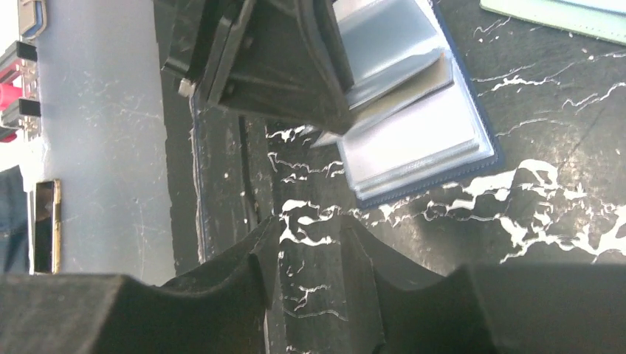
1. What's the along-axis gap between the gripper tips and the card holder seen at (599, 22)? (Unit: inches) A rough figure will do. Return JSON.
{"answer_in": 4}
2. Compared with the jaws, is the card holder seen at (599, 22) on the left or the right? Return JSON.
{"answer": "right"}
